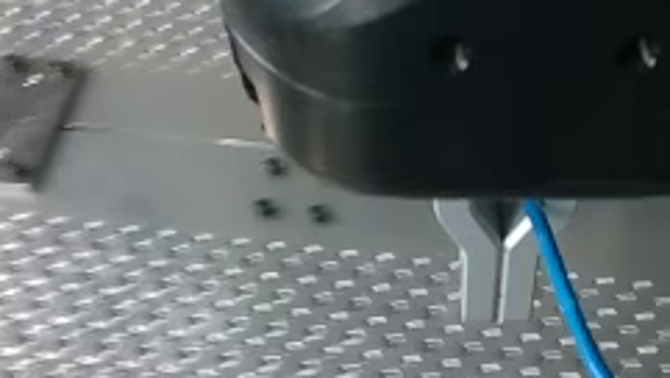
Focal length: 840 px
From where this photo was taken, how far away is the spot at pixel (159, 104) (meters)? approximately 0.535 meters
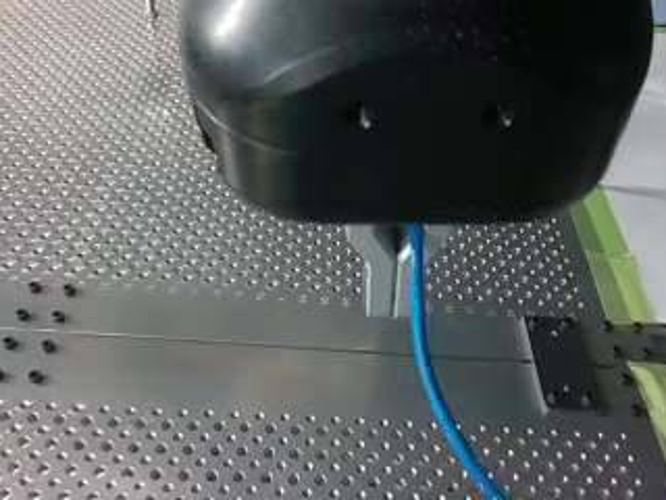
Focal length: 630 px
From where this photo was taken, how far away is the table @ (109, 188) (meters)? approximately 0.667 meters
